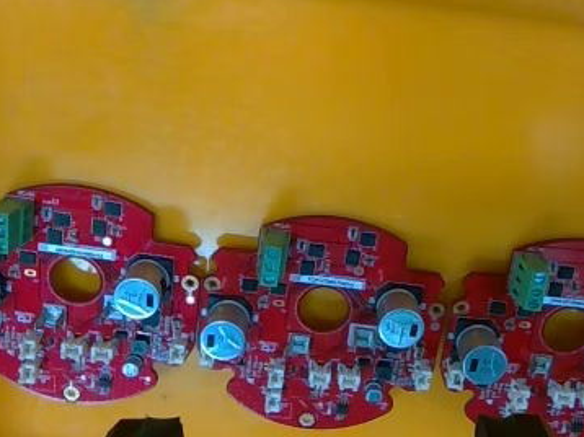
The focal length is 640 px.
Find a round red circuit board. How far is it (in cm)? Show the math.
Position in the image: (35, 336)
Edges: (2, 293), (196, 293)
Size in pixels = 196 − 2 = 194 px
Real size ≈ 7.3 cm
Depth = focal length × real size ÷ size in pixels = 640 × 7.3 ÷ 194 = 24.1 cm
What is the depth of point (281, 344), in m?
0.244
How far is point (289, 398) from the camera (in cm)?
24.9
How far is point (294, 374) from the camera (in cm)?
24.6
